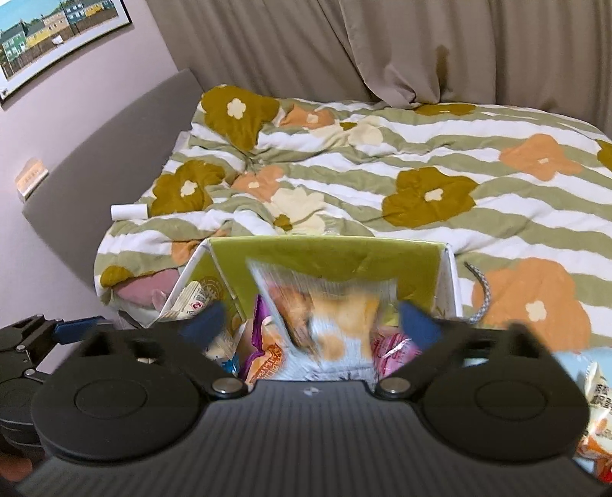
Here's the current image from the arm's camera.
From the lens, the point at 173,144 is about 111.8 cm away.
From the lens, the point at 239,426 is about 4.4 cm away.
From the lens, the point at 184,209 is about 81.6 cm away.
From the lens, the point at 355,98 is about 116.3 cm away.
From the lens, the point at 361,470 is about 3.4 cm away.
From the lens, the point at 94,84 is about 81.0 cm away.
